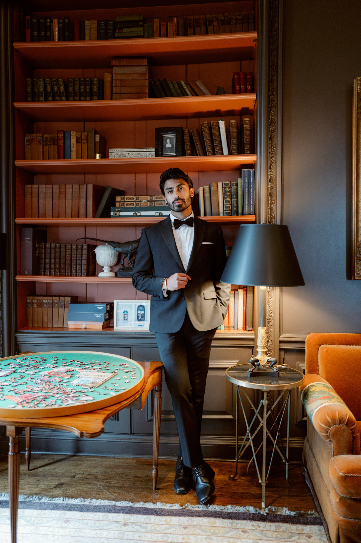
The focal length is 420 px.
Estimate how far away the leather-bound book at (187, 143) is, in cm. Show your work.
Endpoints: (185, 128), (188, 156)
Physical size ~ 19.1 cm
Apparent size = sqrt((188 - 185)**2 + (156 - 128)**2) = 28 px
Depth = focal length * physical size / apparent size = 420 * 19.1 / 28 = 286.5 cm
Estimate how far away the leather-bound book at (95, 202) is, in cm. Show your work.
Endpoints: (94, 184), (93, 217)
Physical size ~ 22.2 cm
Apparent size = sqrt((94 - 93)**2 + (217 - 184)**2) = 33 px
Depth = focal length * physical size / apparent size = 420 * 22.2 / 33 = 282.5 cm
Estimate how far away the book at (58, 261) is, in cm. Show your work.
Endpoints: (57, 243), (57, 275)
Physical size ~ 22.8 cm
Apparent size = 275 - 243 = 32 px
Depth = focal length * physical size / apparent size = 420 * 22.8 / 32 = 299.2 cm
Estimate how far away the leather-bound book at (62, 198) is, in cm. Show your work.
Endpoints: (62, 184), (62, 217)
Physical size ~ 23.8 cm
Apparent size = 217 - 184 = 33 px
Depth = focal length * physical size / apparent size = 420 * 23.8 / 33 = 302.9 cm
